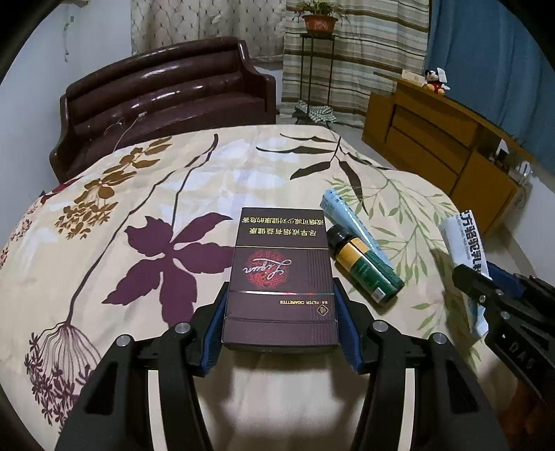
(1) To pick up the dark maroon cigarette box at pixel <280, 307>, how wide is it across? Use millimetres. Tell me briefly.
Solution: The width across the dark maroon cigarette box at pixel <280, 307> works out to 53 mm.
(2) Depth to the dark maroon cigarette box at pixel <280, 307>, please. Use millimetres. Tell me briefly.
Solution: The dark maroon cigarette box at pixel <280, 307> is at a depth of 98 mm.
